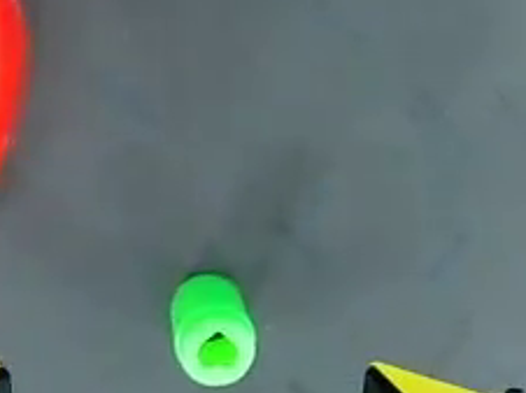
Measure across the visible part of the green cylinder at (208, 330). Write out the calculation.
True span ≈ 2.4 cm
Edges: (173, 336), (251, 323)
Apparent span = √((251 − 173)² + (336 − 323)²) = 79 px
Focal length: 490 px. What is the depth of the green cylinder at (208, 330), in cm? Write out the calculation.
Depth = focal length × true span / apparent span = 490 × 2.4 / 79 = 14.9 cm
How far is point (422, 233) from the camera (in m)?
0.201
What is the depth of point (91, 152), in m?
0.193
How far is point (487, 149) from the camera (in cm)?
20.2
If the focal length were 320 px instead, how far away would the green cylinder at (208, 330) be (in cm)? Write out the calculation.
Depth = focal length × true span / apparent span = 320 × 2.4 / 79 = 9.7 cm
